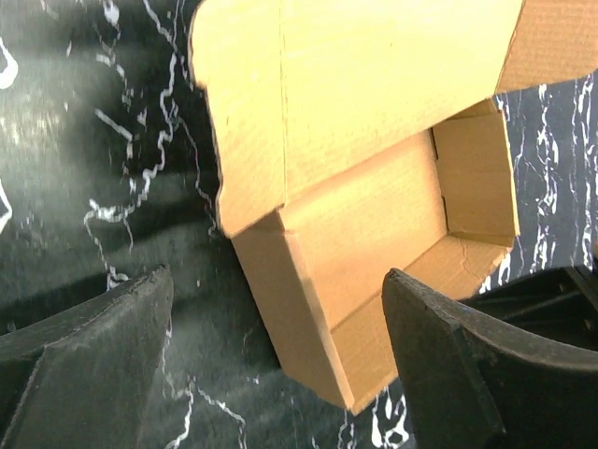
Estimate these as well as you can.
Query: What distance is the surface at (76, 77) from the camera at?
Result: 0.153 m
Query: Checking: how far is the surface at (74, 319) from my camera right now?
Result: 0.092 m
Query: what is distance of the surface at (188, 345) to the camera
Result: 0.189 m
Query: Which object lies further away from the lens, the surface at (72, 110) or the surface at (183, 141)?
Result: The surface at (183, 141)
